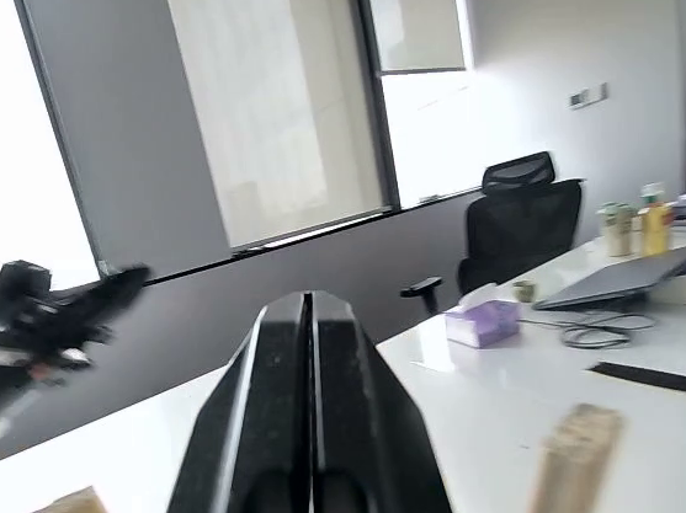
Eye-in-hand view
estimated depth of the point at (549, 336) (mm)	731
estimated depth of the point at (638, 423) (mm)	462
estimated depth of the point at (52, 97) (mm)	1217
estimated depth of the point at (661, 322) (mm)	695
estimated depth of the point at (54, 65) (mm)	1222
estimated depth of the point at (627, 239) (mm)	1095
